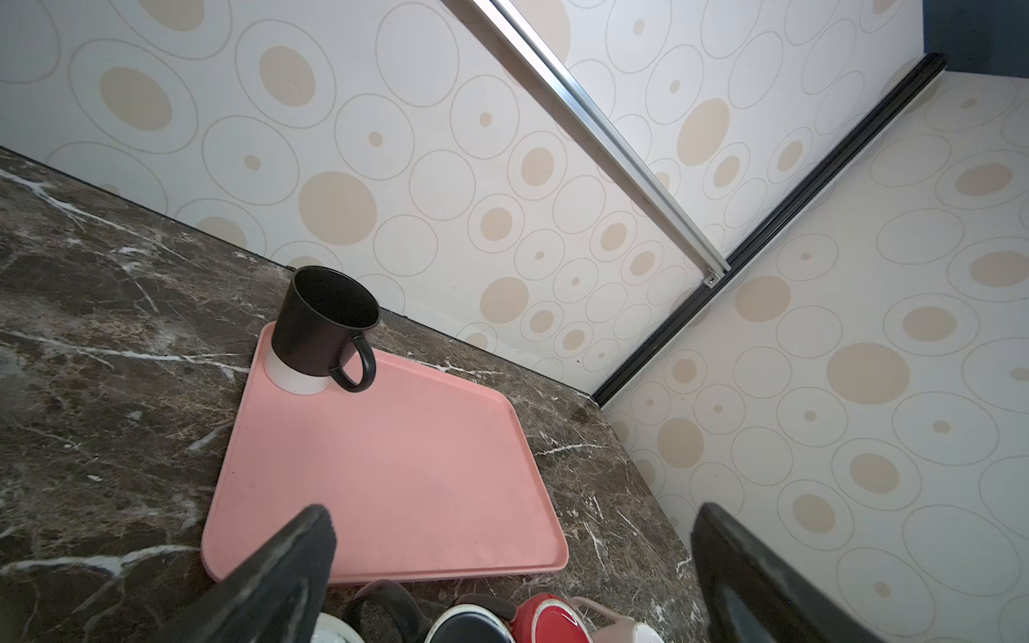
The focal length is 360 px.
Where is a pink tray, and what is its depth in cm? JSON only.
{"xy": [412, 456], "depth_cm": 41.1}
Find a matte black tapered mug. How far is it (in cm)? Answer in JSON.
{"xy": [323, 349], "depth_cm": 34.2}
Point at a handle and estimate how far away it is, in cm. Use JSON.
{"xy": [355, 387], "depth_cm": 35.8}
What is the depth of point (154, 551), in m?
0.23
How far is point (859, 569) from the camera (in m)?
0.57
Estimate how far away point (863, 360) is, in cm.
64.1
